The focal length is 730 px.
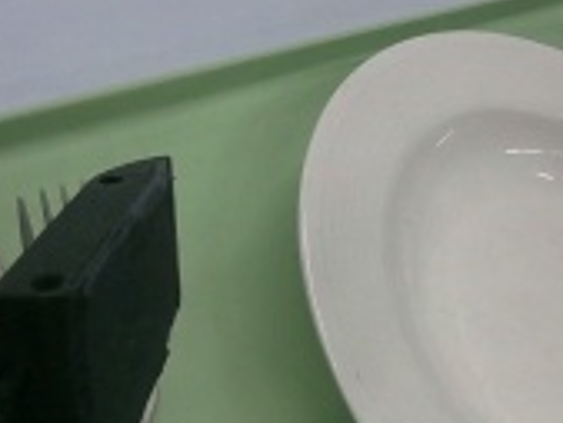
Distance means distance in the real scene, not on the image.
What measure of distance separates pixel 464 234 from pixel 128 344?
0.190 m

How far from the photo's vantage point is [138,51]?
262 millimetres

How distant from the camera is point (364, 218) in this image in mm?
212

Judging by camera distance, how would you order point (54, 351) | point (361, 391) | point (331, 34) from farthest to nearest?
1. point (331, 34)
2. point (361, 391)
3. point (54, 351)

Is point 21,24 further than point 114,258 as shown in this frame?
Yes

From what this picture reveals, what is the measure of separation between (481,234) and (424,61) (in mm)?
66

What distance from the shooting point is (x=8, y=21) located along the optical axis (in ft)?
0.817

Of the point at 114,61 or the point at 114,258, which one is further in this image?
the point at 114,61

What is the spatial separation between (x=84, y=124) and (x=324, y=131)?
2.98 inches

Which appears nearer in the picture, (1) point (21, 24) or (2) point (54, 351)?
(2) point (54, 351)

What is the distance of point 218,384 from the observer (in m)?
0.203

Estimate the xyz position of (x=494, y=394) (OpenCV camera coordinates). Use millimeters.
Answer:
(67, 57, 226)

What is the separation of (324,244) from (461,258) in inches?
2.86

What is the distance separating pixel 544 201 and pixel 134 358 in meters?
0.222

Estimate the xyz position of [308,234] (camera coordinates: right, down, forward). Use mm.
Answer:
(8, 6, 195)

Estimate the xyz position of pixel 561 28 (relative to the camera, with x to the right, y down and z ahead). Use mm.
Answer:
(149, -97, 368)

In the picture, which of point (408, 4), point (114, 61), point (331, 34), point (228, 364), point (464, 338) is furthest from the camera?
point (408, 4)

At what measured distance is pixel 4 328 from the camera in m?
0.071

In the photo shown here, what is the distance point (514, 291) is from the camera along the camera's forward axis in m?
0.249

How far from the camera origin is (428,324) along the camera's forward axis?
226mm

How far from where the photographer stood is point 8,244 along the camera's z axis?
0.204 metres

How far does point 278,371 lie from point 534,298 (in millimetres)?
99

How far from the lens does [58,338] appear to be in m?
0.070
